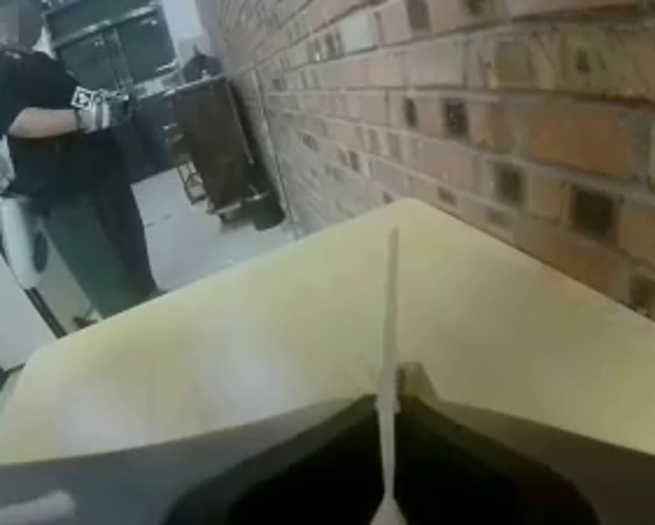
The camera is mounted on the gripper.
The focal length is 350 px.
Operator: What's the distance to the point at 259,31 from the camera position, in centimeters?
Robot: Roughly 110.7 cm.
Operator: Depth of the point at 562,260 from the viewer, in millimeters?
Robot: The point at 562,260 sits about 286 mm away.
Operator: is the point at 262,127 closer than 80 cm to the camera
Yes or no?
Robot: No.
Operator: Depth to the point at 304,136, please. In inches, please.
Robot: The camera is 42.3 in from the point at 304,136.
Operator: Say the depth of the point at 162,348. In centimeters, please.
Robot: About 39.1 cm from the camera.
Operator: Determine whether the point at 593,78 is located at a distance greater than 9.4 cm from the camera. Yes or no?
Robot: Yes.
